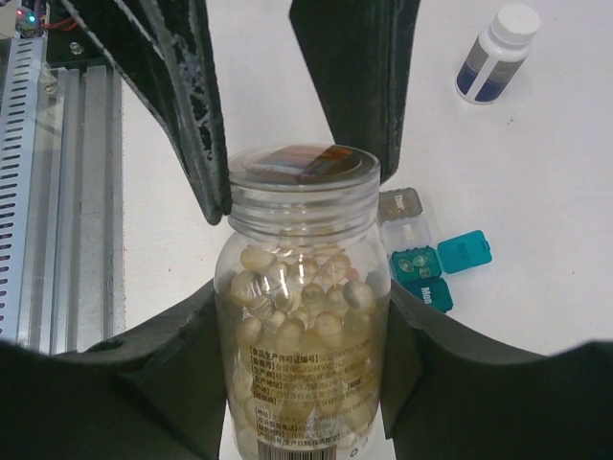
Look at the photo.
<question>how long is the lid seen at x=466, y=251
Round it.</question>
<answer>approx. 4 centimetres</answer>
